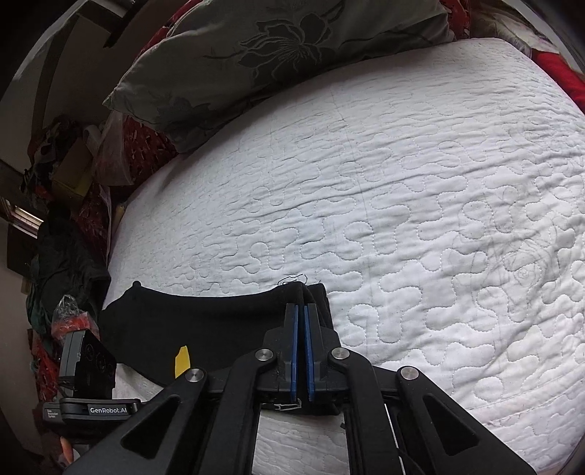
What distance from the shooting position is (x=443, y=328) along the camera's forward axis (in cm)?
11.9

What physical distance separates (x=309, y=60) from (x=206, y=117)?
0.239 meters

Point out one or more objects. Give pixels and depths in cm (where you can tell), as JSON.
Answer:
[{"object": "white quilted mattress", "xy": [421, 205], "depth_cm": 15.1}, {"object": "grey floral pillow", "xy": [278, 55]}]

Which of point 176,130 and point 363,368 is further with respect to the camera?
point 176,130

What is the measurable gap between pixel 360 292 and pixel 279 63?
37.2cm

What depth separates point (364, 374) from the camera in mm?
64

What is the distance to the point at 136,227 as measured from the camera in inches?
18.71

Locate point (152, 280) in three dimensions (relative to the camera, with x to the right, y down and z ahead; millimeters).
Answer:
(-246, 49, 320)

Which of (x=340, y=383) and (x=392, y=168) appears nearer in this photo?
(x=340, y=383)

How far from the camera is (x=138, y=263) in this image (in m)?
0.383

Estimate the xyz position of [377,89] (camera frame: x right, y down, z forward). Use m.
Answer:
(0.098, -0.199, 0.210)

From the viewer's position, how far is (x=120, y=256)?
493 millimetres

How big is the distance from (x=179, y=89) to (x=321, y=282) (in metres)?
0.423

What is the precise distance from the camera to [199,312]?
0.221 meters

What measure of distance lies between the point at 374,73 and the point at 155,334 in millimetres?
480

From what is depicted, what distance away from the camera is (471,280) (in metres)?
0.118

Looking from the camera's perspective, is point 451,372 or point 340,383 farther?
point 451,372

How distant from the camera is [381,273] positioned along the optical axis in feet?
0.504
